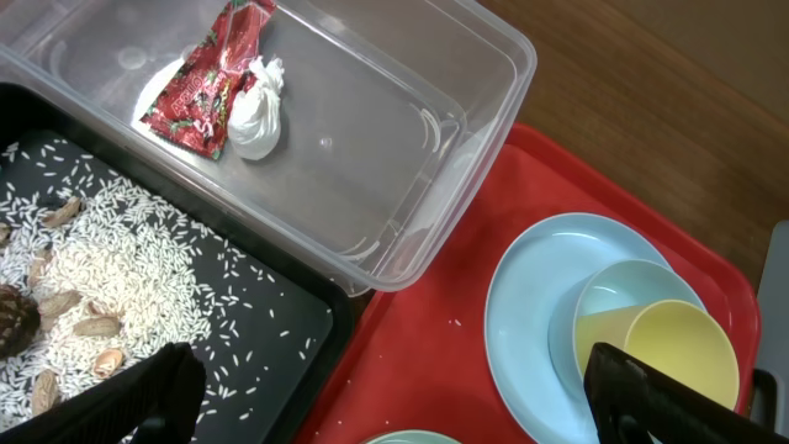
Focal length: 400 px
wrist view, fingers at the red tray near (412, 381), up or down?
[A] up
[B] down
B
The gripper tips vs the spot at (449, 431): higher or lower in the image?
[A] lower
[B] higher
B
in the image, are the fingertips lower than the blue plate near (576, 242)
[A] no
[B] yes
B
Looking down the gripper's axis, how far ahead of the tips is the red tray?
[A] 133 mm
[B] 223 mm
A
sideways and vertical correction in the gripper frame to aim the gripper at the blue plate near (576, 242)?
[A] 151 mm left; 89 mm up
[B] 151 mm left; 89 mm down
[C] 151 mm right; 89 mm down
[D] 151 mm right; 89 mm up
C
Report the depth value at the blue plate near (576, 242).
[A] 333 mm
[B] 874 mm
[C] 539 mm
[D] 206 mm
A
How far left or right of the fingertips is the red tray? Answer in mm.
12 mm right
